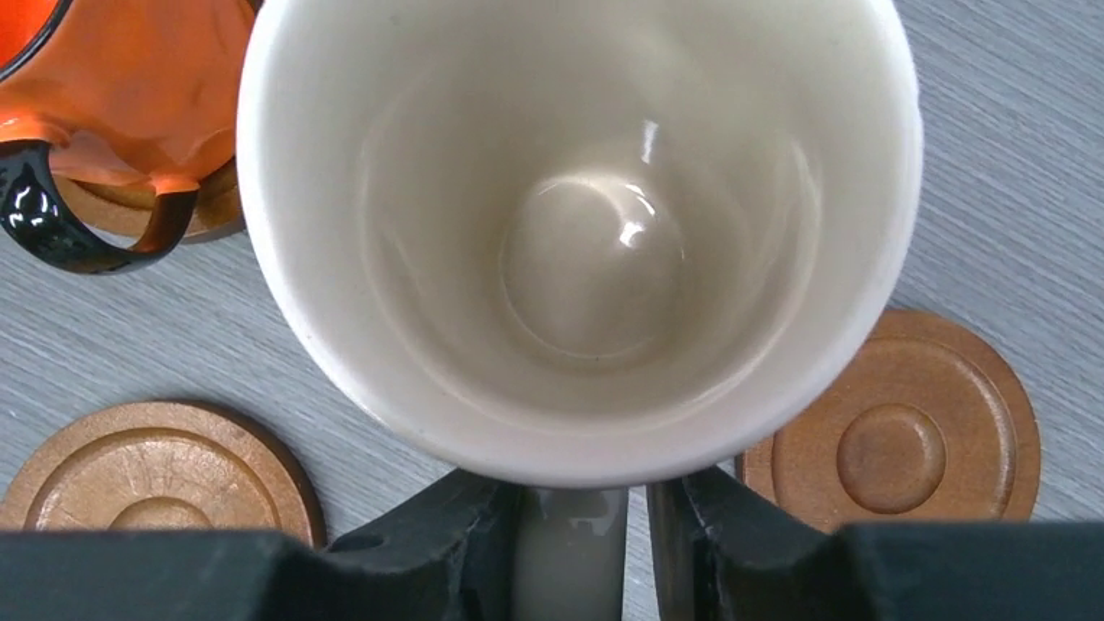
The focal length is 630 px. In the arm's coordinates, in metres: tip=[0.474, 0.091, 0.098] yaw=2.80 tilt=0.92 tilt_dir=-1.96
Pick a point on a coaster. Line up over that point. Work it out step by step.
Coaster: at (912, 446)
Going straight down, the gripper lands at: (592, 428)
Error right in the image ≈ 0.121 m
Error up in the image ≈ -0.012 m
Image right, in the arm's axes = (cos(yaw), sin(yaw)) = (cos(2.80), sin(2.80)) = (-0.942, 0.335)
Image up, in the arm's axes = (-sin(yaw), cos(yaw)) = (-0.335, -0.942)
Move = error right * image right + error up * image up = 0.121 * (-0.942, 0.335) + (-0.012) * (-0.335, -0.942) = (-0.110, 0.052) m
Target = tip + move = (0.474, 0.091) + (-0.110, 0.052) = (0.364, 0.143) m
Distance to move = sqrt((-0.110)^2 + 0.052^2) = 0.122 m
Lined up to begin with (within 0.02 m)? 0.122 >= 0.02, so no
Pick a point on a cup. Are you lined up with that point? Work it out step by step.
Cup: at (580, 192)
Going straight down, the gripper lands at: (592, 428)
Error right in the image ≈ -0.004 m
Error up in the image ≈ 0.055 m
Image right, in the arm's axes = (cos(yaw), sin(yaw)) = (cos(2.80), sin(2.80)) = (-0.942, 0.335)
Image up, in the arm's axes = (-sin(yaw), cos(yaw)) = (-0.335, -0.942)
Move = error right * image right + error up * image up = -0.004 * (-0.942, 0.335) + 0.055 * (-0.335, -0.942) = (-0.015, -0.053) m
Target = tip + move = (0.474, 0.091) + (-0.015, -0.053) = (0.459, 0.038) m
Distance to move = sqrt((-0.015)^2 + (-0.053)^2) = 0.055 m
Lined up (within 0.02 m)? 0.055 >= 0.02, so no
